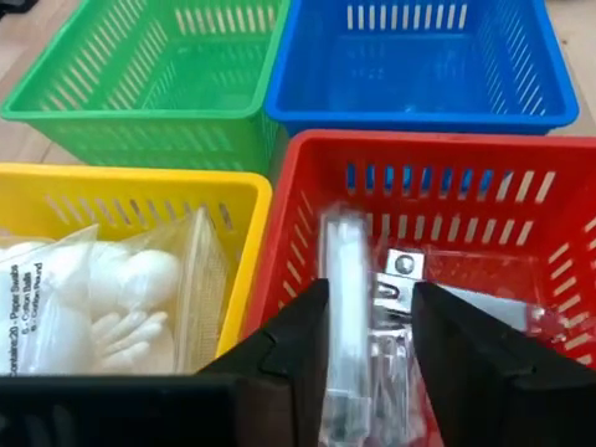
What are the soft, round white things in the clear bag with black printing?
Cotton balls
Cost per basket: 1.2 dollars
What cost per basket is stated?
1.2 dollars
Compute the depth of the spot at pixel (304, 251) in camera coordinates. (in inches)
The distance from the camera to the spot at pixel (304, 251) is 5.5 inches.
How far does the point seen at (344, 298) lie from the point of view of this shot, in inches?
Judging by eye, the point seen at (344, 298) is 5.1 inches from the camera.
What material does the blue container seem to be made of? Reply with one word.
Plastic
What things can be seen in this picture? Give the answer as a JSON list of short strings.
["green basket", "blue basket", "red basket", "yellow basket", "bag of cotton balls", "clear plastic packages", "black gripper"]
